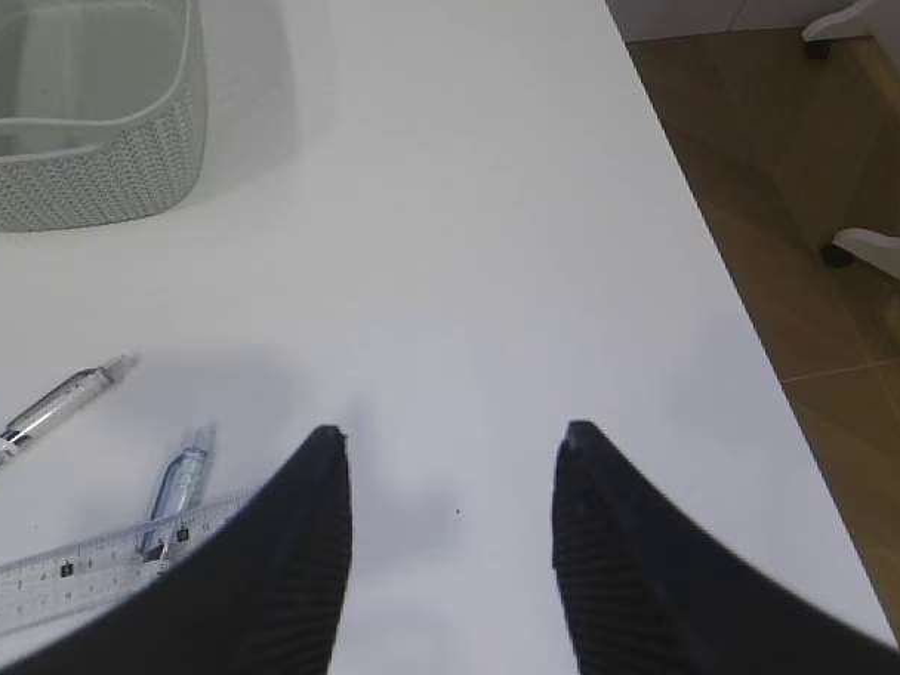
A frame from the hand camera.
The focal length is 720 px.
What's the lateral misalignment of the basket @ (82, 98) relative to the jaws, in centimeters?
Left 21.6 cm
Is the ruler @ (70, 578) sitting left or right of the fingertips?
Left
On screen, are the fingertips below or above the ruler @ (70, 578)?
Above
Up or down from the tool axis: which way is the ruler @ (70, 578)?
Down
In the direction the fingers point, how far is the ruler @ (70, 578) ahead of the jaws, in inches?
5.5 in
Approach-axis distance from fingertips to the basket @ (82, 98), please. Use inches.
14.2 in
